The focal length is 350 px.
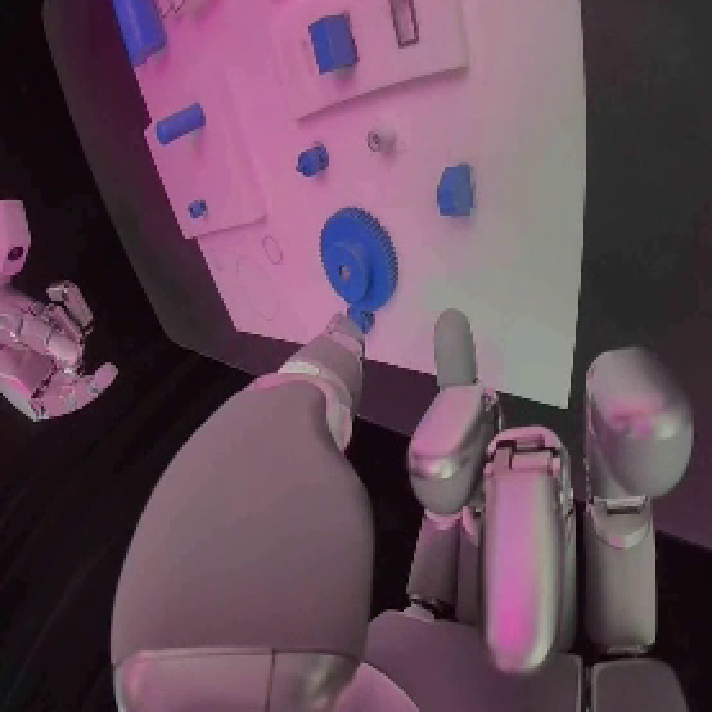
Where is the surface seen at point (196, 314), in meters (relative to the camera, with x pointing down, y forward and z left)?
(-0.057, 0.536, 0.254)

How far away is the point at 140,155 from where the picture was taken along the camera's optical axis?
389 mm

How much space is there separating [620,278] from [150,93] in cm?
42.1

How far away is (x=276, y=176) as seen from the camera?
10.22 inches

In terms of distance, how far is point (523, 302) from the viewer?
18.5 centimetres

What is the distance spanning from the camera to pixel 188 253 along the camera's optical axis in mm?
437

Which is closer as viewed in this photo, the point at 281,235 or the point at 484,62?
the point at 484,62

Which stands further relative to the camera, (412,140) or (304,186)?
(304,186)

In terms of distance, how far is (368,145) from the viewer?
0.589ft

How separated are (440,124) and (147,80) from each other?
314mm

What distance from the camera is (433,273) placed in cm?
21.7

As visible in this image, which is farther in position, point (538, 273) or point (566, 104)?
point (538, 273)

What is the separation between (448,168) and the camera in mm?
165

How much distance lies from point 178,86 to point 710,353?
41.6cm

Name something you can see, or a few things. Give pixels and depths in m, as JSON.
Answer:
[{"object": "board", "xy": [469, 134], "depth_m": 0.158}]

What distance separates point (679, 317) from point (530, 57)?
0.12m

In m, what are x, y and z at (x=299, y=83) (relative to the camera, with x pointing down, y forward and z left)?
(-0.133, 0.193, 0.037)

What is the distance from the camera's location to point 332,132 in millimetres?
208
